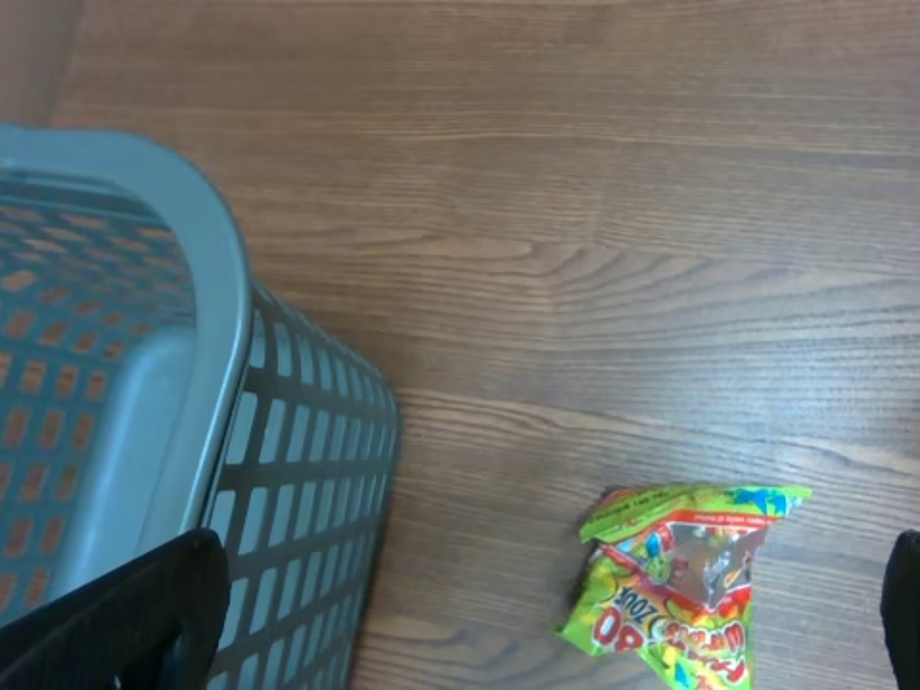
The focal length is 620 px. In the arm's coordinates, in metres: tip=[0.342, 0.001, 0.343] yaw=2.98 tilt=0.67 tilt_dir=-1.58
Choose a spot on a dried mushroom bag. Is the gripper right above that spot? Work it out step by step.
Dried mushroom bag: pixel (666, 600)
Spot straight below the gripper: (605, 497)
Offset right in the image ≈ 0.037 m
Offset up in the image ≈ -0.061 m
Image right, in the arm's axes = (cos(yaw), sin(yaw)) = (cos(2.98), sin(2.98)) = (-0.987, 0.161)
Image up, in the arm's axes = (-sin(yaw), cos(yaw)) = (-0.161, -0.987)
Move = offset right × image right + offset up × image up = 0.037 × (-0.987, 0.161) + (-0.061) × (-0.161, -0.987) = (-0.027, 0.066) m
New position = tip + move = (0.342, 0.001) + (-0.027, 0.066) = (0.315, 0.067) m
Distance to move = √((-0.027)² + 0.066²) = 0.071 m
Lined up (within 0.02 m)? 0.071 ≥ 0.02, so no
